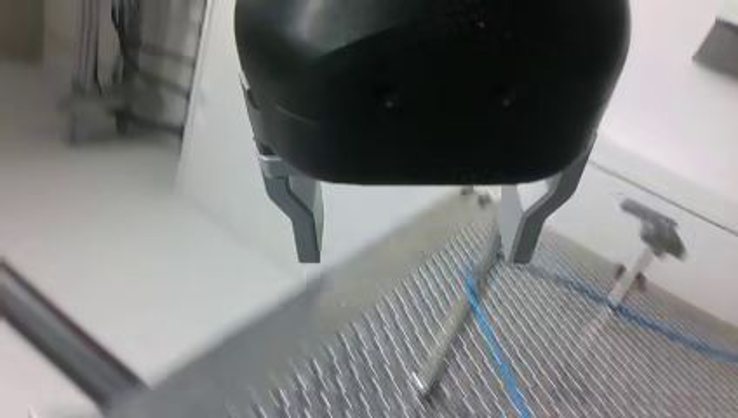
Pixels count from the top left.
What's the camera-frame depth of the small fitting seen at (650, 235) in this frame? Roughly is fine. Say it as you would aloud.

twenty-two inches

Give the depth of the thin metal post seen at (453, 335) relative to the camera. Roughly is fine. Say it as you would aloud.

fifteen inches

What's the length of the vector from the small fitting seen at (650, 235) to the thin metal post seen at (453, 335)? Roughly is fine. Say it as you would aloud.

twelve inches

